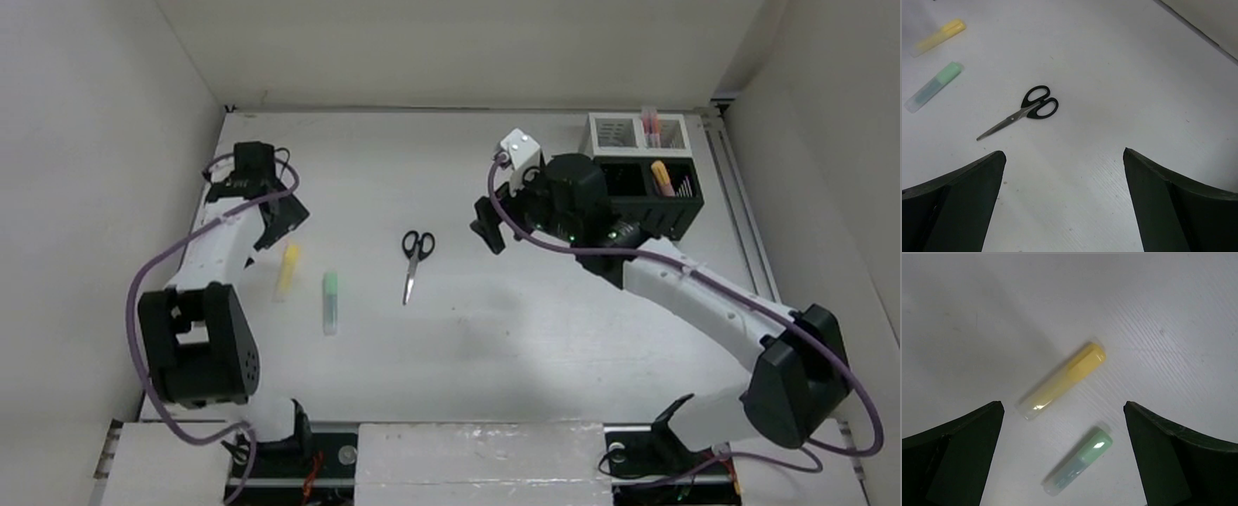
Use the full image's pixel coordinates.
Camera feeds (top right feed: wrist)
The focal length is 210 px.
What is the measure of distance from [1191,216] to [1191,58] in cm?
44.6

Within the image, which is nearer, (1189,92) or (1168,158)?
(1168,158)

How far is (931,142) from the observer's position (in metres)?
0.359

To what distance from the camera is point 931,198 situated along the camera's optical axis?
0.239 feet

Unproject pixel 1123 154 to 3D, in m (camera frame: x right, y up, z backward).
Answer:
(0.090, -0.047, -0.357)

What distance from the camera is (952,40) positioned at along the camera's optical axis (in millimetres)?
421

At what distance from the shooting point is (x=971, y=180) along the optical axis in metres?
0.100

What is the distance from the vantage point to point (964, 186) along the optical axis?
9.4 cm

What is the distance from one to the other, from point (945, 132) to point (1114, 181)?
1.003ft

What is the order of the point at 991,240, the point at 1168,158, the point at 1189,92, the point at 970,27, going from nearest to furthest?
the point at 991,240, the point at 1168,158, the point at 1189,92, the point at 970,27

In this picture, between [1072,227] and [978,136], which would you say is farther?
[978,136]

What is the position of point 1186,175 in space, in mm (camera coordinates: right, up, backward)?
(197, -81, -352)

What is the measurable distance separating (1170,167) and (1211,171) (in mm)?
71

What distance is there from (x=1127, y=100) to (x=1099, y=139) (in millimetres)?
94

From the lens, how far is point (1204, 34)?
17.79 inches

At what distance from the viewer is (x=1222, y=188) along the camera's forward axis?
34.6 cm

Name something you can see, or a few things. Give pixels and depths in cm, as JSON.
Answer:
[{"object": "green highlighter", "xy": [933, 86], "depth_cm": 37.6}, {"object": "yellow highlighter", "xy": [940, 36], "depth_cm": 41.3}]

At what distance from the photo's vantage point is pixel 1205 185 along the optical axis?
82 millimetres
